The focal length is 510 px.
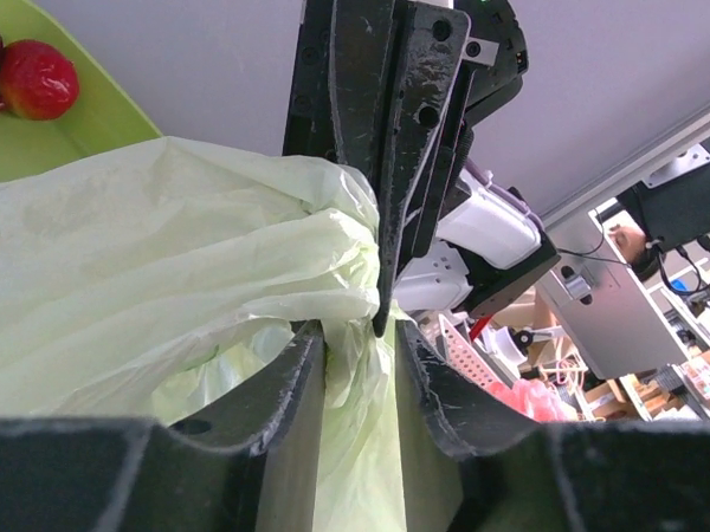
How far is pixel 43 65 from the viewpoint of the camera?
49.5 centimetres

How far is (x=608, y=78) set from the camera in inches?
24.85

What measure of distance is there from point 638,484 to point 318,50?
0.631 feet

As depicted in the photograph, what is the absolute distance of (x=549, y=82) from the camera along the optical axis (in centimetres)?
63.5

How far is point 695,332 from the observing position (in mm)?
3788

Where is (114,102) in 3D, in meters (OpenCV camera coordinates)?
(-0.261, -0.178, 0.558)

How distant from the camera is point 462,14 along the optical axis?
0.180m

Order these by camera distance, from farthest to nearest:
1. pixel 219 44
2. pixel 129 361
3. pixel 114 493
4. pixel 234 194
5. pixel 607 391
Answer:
pixel 607 391
pixel 219 44
pixel 234 194
pixel 129 361
pixel 114 493

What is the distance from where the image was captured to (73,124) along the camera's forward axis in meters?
0.563

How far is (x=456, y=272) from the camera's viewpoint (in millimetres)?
529

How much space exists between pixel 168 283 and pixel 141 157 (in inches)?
2.17

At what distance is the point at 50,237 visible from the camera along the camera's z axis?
179mm

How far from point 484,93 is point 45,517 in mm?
287

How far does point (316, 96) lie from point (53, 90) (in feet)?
1.413

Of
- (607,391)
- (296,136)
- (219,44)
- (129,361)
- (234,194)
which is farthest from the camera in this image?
(607,391)

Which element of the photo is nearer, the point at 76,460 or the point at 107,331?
the point at 76,460

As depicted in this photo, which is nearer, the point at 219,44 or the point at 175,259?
the point at 175,259

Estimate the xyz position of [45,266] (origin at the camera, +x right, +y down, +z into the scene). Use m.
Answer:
(-0.104, 0.000, 0.173)

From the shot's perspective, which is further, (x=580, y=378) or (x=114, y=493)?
(x=580, y=378)

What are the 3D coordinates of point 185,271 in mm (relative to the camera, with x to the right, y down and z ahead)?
(-52, 2, 158)

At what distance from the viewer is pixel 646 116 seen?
65.5 cm

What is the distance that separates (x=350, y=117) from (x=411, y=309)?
0.372m

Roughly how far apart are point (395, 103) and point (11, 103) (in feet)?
1.573
